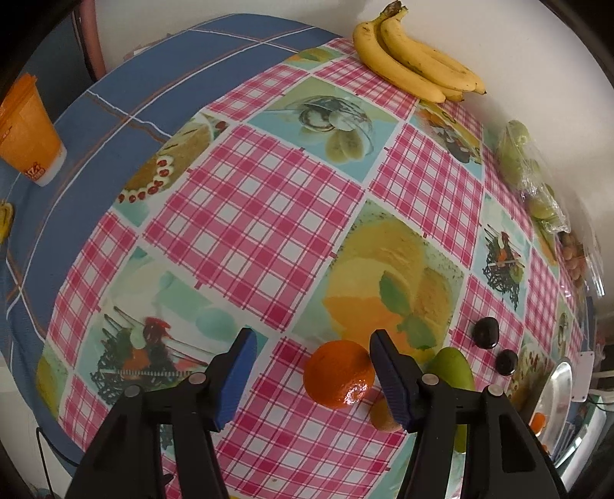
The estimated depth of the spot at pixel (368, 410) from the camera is 14 cm.
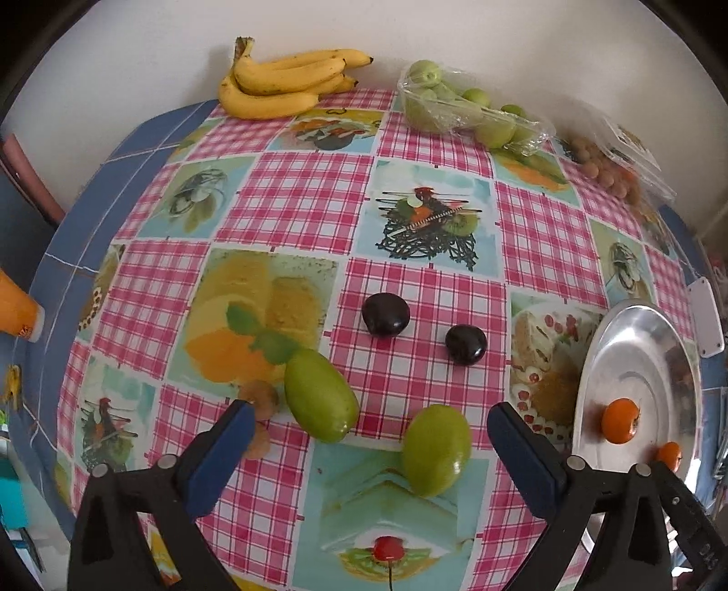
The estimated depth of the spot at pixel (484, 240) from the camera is 21 cm.
